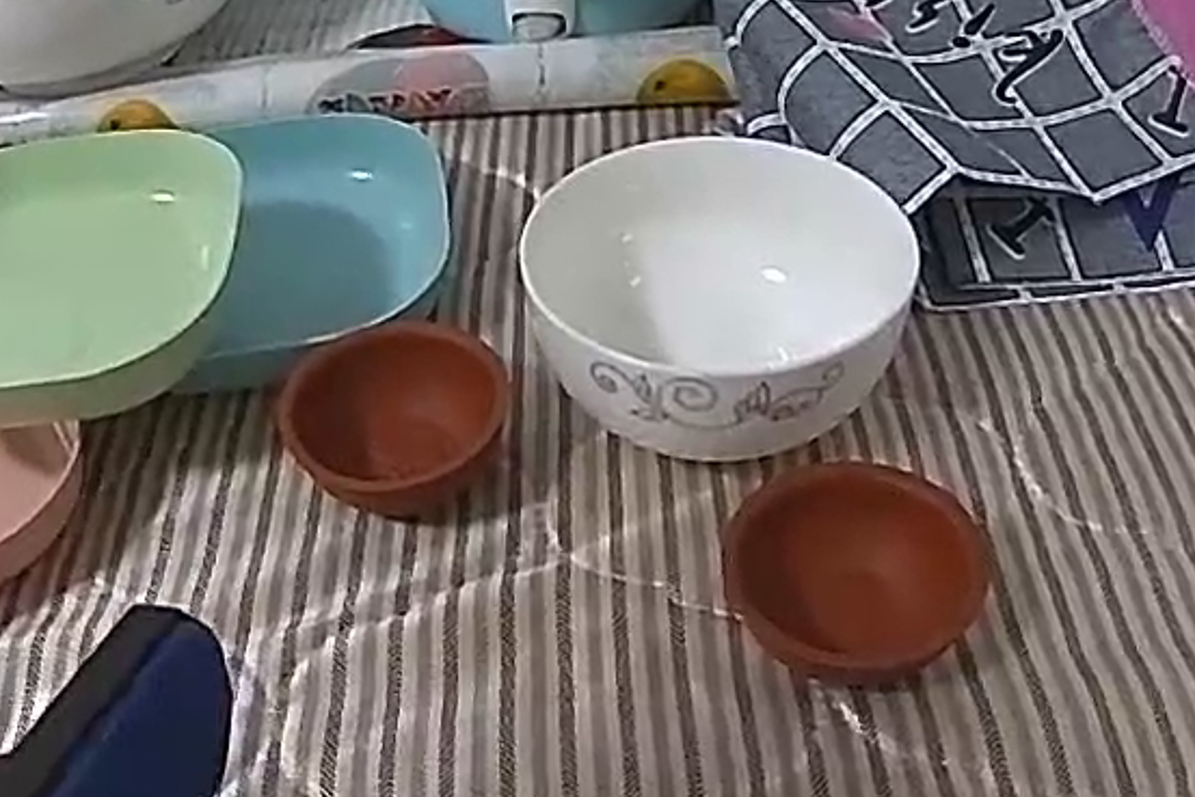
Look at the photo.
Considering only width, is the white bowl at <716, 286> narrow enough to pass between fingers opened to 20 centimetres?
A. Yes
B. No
A.
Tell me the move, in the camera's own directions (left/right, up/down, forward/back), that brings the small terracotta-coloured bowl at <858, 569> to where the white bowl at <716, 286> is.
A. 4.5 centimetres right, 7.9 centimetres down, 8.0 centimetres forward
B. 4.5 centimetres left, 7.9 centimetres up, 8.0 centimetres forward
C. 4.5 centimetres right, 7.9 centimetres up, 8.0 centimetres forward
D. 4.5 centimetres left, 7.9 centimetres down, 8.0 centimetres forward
B.
